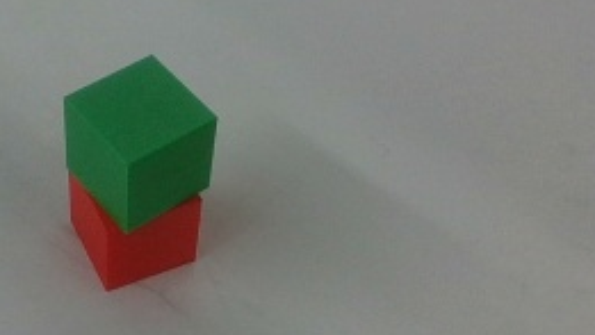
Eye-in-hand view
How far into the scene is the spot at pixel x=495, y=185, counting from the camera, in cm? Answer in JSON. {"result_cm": 60.0}
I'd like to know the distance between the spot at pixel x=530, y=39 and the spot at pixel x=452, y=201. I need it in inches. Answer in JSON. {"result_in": 6.0}
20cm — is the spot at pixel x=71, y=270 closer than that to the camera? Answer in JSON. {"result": false}
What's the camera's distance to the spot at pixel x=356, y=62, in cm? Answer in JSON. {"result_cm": 64.3}
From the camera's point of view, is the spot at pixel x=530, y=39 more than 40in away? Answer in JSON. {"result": false}
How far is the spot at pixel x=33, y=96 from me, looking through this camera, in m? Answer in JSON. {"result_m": 0.582}
